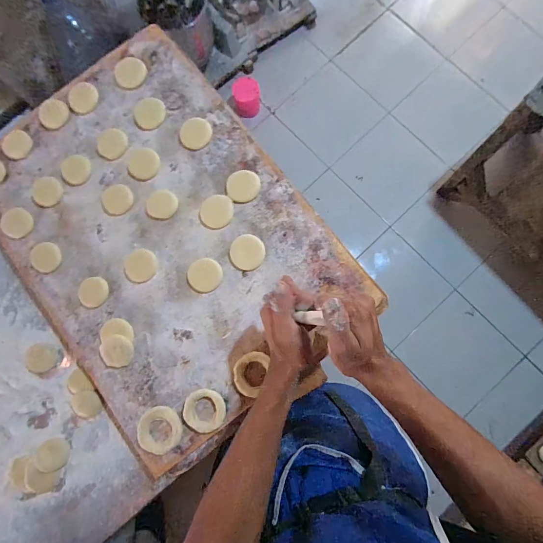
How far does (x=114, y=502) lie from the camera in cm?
46.0

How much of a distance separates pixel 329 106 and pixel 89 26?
1.162 m

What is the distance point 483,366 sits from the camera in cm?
125.3

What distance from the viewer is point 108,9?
153.3 centimetres

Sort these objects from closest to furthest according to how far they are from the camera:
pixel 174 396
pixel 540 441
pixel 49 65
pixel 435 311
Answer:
pixel 174 396
pixel 540 441
pixel 435 311
pixel 49 65

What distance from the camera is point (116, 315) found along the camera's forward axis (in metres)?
0.481

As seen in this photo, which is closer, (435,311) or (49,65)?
(435,311)

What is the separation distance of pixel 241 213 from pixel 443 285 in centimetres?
117.9

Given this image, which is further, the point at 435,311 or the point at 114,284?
the point at 435,311

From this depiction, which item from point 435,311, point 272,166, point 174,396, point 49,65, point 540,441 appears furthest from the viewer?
point 49,65

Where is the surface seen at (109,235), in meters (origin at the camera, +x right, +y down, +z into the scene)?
(-0.258, -0.055, 0.505)

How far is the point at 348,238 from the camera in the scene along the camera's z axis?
1.445 metres

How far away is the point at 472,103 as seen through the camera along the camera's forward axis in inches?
61.60

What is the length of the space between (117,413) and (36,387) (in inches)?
6.08

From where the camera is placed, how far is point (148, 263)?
490 millimetres

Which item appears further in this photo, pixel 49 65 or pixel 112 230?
pixel 49 65

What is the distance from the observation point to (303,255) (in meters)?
0.470

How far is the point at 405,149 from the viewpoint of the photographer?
1505mm

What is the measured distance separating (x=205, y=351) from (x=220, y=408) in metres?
0.085

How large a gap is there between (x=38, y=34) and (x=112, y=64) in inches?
54.92

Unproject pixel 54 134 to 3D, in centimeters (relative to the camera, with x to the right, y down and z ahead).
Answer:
(-36.7, -22.9, 55.0)

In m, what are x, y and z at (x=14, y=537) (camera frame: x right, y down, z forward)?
(-0.405, 0.420, 0.471)

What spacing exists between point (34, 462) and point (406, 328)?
4.334 feet
